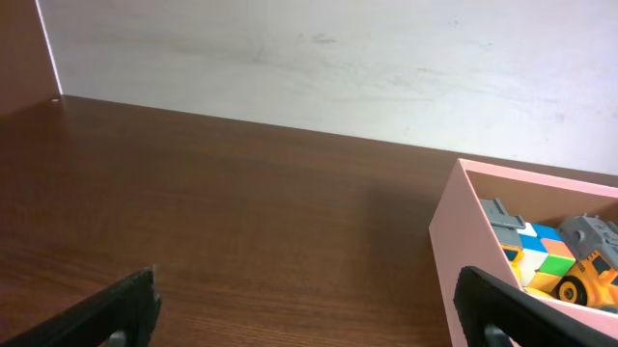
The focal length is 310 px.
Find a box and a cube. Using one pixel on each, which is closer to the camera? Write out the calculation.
Box: pixel (546, 198), depth ≈ 34.6 cm
Cube: pixel (556, 265), depth ≈ 30.6 cm
Comparison: 30.6 < 34.6
Closer: cube
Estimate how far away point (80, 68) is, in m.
0.60
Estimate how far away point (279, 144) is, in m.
0.56
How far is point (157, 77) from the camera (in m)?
0.60
